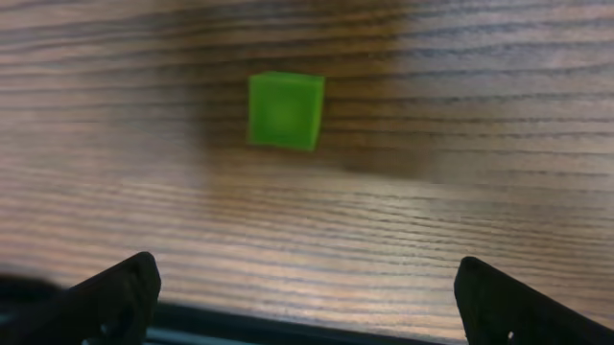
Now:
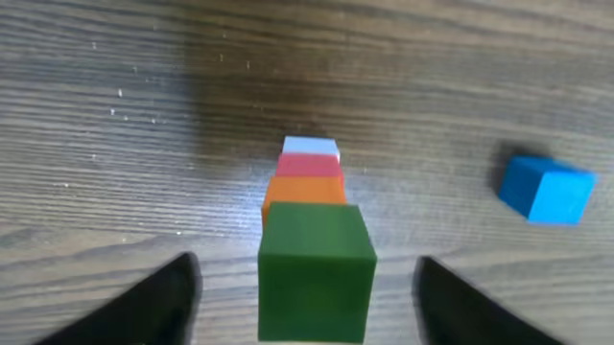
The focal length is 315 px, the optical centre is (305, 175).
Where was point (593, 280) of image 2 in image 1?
out of view
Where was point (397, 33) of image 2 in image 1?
out of view
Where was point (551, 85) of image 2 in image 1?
out of view
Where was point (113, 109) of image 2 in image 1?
out of view
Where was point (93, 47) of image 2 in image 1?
out of view
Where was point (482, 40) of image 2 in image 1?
out of view
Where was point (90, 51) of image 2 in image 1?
out of view
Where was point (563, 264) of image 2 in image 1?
out of view
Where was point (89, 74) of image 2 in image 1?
out of view
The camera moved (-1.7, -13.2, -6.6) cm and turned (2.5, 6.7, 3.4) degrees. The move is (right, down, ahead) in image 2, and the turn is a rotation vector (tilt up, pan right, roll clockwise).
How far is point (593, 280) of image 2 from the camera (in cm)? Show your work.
Same point in image 1: out of view, so can't triangulate
Estimated depth ≈ 19.8 cm
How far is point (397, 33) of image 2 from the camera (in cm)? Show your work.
Same point in image 1: out of view, so can't triangulate
Estimated depth ≈ 14.8 cm
